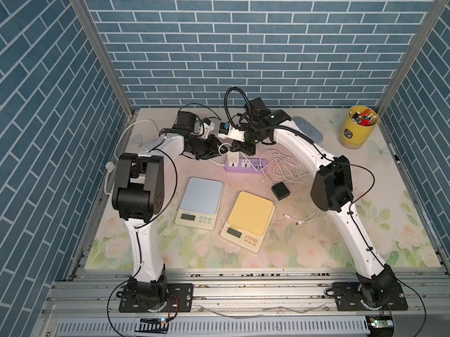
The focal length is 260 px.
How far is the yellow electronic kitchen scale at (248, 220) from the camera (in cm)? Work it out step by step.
Edge pixels: (238, 245), (258, 195)
True size ~ 17.7 cm
Apparent size = sqrt((258 - 238)**2 + (245 - 195)**2) = 54 px
Distance = focal length * true size / apparent size = 260 * 17.7 / 54 = 85.2 cm
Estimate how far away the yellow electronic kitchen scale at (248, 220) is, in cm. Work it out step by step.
Edge pixels: (229, 213), (267, 228)
True size ~ 13.6 cm
Apparent size = sqrt((267 - 229)**2 + (228 - 213)**2) = 41 px
Distance = focal length * true size / apparent size = 260 * 13.6 / 41 = 86.2 cm
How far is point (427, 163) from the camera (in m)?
0.958
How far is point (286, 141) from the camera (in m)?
0.726
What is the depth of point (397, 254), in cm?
83.5
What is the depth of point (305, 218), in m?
0.904
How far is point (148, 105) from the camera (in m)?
1.251
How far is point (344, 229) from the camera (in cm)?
65.9
